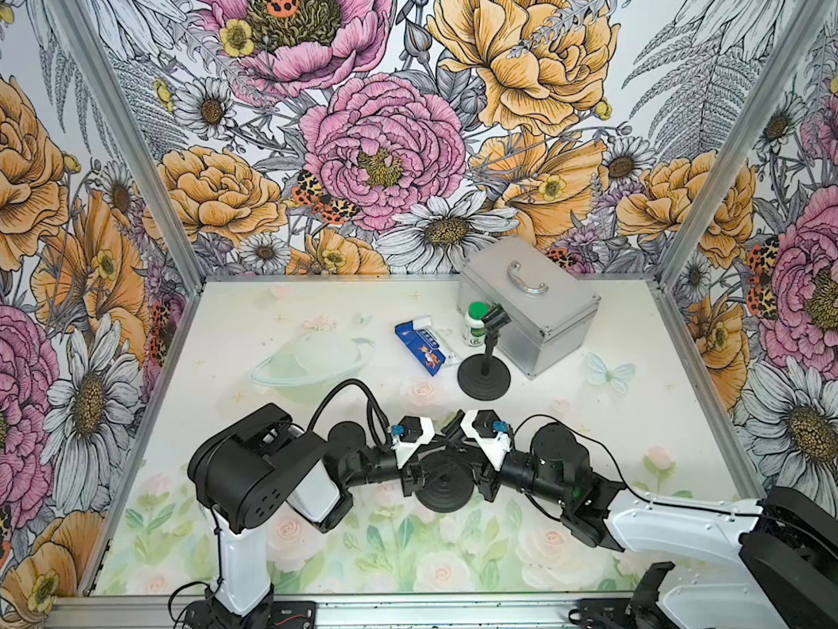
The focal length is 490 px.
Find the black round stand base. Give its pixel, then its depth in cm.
(473, 382), 103.4 cm
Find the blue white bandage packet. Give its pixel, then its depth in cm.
(419, 334), 107.9 cm
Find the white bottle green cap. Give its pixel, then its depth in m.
(473, 334), 1.071 m
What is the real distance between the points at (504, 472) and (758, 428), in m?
0.588
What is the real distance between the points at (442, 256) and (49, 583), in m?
0.978
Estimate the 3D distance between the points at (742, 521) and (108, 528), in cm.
99.0
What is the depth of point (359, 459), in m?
0.738
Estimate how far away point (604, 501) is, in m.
0.640
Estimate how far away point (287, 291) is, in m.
1.230
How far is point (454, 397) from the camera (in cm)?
102.7
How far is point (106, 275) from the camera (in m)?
0.913
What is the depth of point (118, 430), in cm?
95.0
